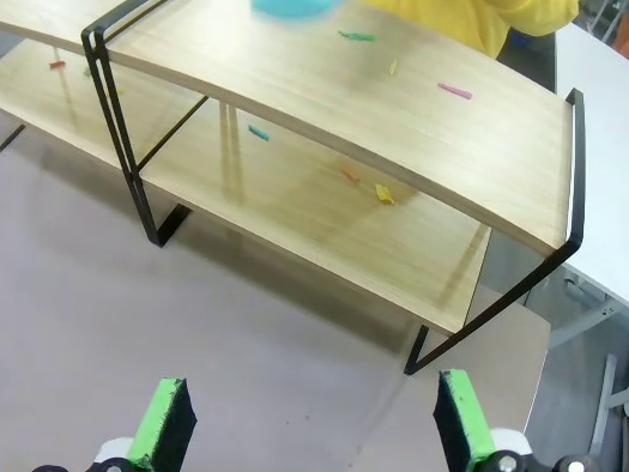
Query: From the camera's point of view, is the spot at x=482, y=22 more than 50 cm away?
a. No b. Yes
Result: b.
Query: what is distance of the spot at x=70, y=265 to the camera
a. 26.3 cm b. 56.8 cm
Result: b.
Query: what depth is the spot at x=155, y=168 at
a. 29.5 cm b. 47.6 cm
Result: b.
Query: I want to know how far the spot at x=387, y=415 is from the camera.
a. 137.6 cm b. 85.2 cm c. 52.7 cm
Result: c.
